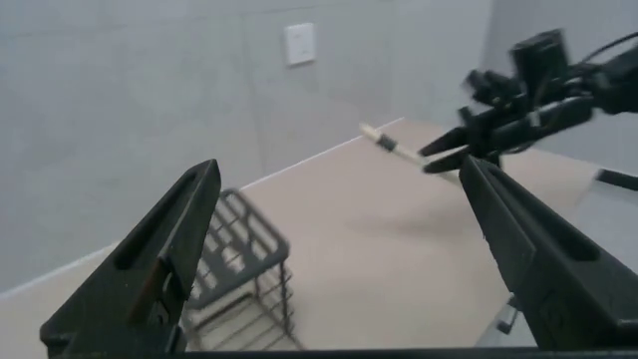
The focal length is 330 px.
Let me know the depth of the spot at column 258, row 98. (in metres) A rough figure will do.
~0.73m
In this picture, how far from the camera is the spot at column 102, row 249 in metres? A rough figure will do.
~0.59m
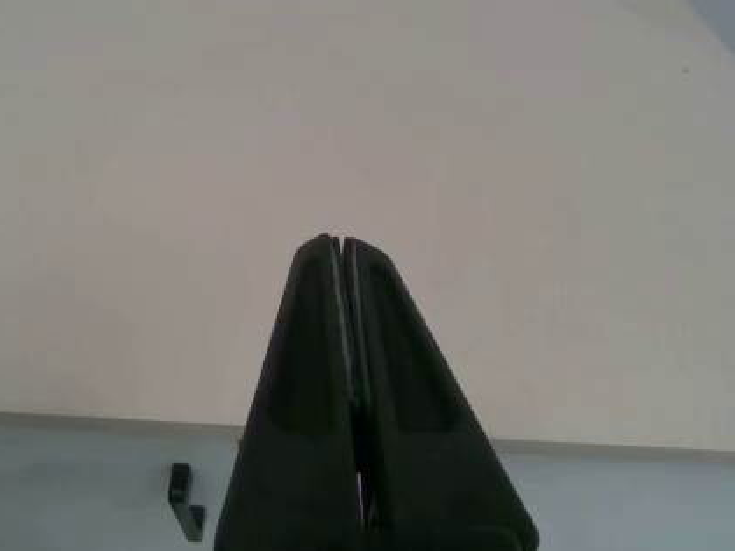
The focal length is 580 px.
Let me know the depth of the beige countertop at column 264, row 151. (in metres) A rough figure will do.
~0.38m
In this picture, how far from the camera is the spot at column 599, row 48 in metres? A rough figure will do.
~0.51m
